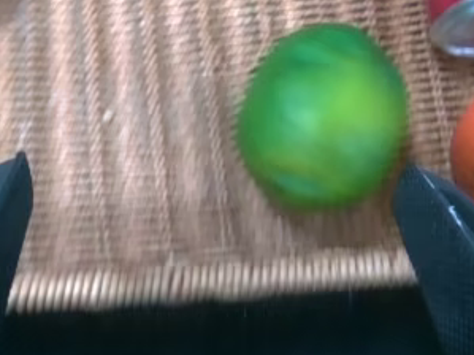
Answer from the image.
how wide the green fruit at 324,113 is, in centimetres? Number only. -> 6.9
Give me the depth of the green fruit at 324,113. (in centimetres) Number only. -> 19.2
